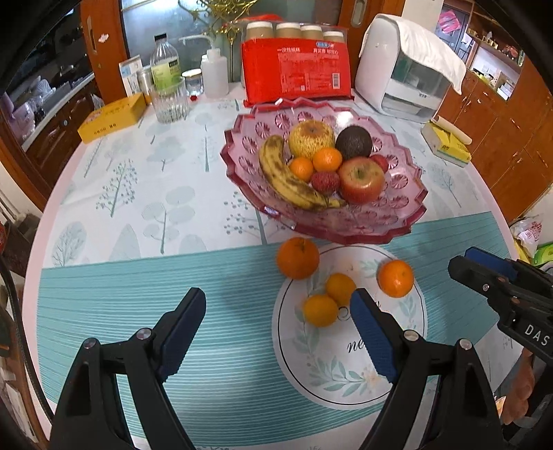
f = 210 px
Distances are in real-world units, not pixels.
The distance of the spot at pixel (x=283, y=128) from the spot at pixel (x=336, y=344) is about 31.5cm.
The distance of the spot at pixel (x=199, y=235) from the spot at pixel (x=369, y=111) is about 51.7cm.
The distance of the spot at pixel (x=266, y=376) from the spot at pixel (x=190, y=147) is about 36.1cm.
